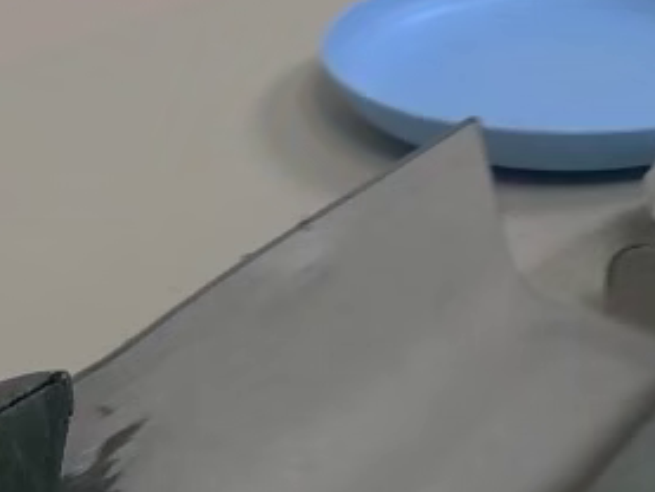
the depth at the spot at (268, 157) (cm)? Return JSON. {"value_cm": 33.5}
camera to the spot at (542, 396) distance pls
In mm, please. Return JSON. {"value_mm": 213}
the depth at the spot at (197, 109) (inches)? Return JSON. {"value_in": 14.8}
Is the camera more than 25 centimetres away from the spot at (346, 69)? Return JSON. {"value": true}
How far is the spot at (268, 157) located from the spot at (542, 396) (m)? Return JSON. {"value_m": 0.155}
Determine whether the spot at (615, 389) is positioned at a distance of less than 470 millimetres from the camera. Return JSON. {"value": true}
